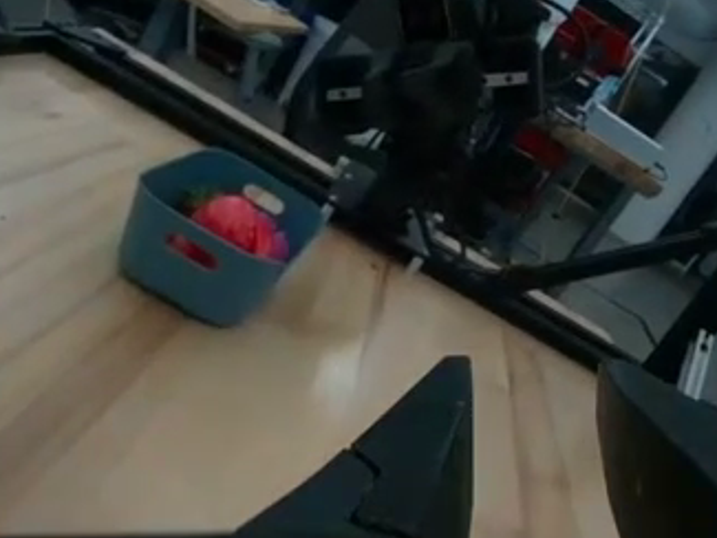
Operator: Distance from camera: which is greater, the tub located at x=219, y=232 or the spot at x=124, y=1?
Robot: the spot at x=124, y=1
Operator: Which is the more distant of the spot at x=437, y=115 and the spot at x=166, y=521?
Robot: the spot at x=437, y=115
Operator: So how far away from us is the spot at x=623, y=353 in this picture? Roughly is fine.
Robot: 33 inches
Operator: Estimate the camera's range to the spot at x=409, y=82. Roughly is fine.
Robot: 21 inches
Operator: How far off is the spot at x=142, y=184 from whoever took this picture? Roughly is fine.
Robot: 17 inches
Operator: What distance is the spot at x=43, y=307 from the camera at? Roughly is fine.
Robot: 16 inches
